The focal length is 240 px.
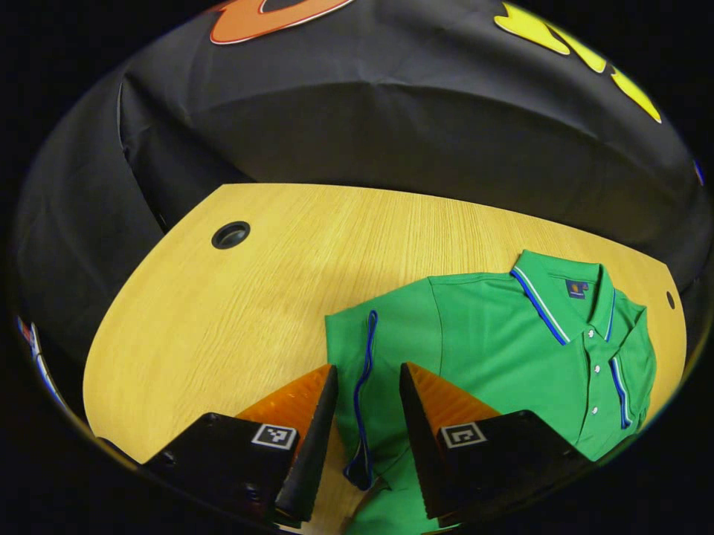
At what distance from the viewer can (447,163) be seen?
271 millimetres

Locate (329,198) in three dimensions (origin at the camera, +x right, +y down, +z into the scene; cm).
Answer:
(-4.1, -11.1, 32.6)

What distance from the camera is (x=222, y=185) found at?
39.0 cm

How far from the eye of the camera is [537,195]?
257mm

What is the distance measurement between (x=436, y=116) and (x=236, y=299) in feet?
1.046

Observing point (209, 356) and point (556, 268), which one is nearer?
point (209, 356)

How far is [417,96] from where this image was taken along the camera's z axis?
0.203m

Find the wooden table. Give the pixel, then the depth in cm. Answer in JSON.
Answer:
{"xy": [233, 319], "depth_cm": 19.0}

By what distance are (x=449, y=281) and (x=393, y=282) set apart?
0.176 feet

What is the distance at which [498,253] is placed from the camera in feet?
0.780

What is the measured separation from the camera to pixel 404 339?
17.3 cm

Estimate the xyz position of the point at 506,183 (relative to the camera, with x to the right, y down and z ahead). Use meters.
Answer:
(0.204, -0.135, 0.263)

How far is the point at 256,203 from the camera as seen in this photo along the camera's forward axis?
0.328 m

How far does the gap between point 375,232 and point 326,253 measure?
6.4 cm

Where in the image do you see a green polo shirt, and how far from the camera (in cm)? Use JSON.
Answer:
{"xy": [494, 335], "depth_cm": 16.6}

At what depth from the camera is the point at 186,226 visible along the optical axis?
0.303 meters

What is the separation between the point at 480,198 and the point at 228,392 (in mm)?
392

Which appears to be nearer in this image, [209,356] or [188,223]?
[209,356]

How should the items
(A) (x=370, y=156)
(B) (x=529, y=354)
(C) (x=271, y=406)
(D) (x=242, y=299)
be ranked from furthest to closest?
1. (A) (x=370, y=156)
2. (D) (x=242, y=299)
3. (B) (x=529, y=354)
4. (C) (x=271, y=406)
